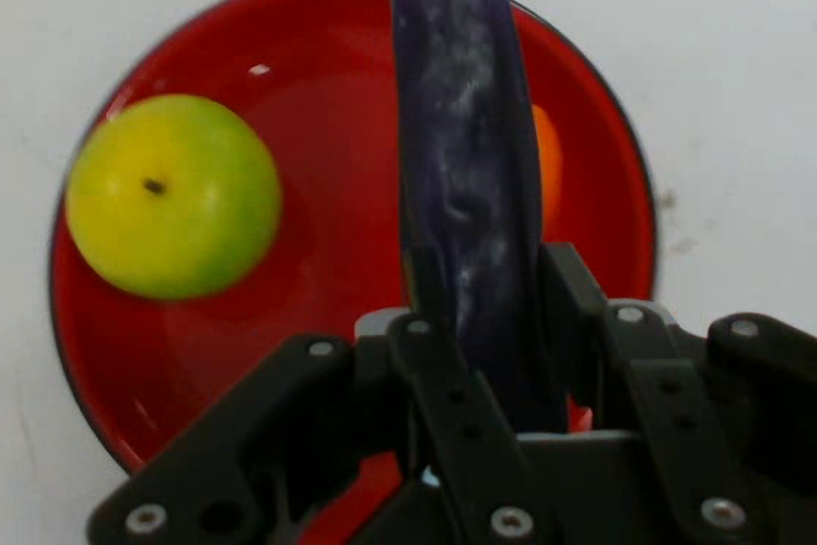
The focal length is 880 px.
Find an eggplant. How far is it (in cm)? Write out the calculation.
Position in the image: (469, 150)
Opposite edges: (399, 146), (533, 130)
Size in pixels = √((533 − 399)² + (146 − 130)²) = 135 px
Actual size ≈ 3.1 cm
Distance from the camera = focal length × actual size / size in pixels = 880 × 3.1 / 135 = 20.2 cm
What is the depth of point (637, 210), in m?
0.34
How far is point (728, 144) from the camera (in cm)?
37.4
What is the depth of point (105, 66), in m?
0.43
